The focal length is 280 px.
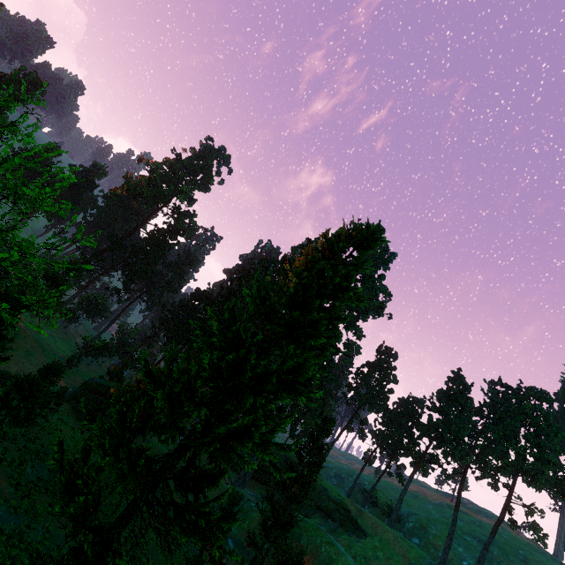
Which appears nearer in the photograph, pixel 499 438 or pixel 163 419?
pixel 163 419

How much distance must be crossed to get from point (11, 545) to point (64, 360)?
31904mm

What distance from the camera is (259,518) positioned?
114 feet

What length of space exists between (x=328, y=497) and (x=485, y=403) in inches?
1462

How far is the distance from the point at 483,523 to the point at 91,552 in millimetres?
93609

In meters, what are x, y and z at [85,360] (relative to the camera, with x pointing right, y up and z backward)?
(-34.53, -13.67, -49.44)

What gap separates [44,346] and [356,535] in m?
51.1

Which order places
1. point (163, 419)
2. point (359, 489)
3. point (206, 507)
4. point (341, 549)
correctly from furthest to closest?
point (359, 489) > point (341, 549) > point (206, 507) > point (163, 419)

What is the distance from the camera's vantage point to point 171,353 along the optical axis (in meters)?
11.5

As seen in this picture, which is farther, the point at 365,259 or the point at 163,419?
the point at 365,259

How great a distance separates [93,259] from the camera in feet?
184

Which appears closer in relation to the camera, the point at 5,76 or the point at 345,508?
the point at 345,508

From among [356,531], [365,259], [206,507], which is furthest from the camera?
[356,531]

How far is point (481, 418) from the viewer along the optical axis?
57656 millimetres

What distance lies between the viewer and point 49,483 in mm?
19281

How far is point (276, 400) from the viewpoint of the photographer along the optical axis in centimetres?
1052

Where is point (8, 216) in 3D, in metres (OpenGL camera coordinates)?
(-77.44, 18.58, -79.81)

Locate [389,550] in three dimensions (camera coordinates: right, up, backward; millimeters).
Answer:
(14820, -37019, -39031)

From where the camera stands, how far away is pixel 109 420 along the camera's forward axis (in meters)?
30.2

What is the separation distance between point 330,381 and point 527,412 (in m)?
35.8

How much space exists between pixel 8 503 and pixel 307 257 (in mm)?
21673

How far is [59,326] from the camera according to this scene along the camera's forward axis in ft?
181

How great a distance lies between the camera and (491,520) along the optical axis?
70812 millimetres
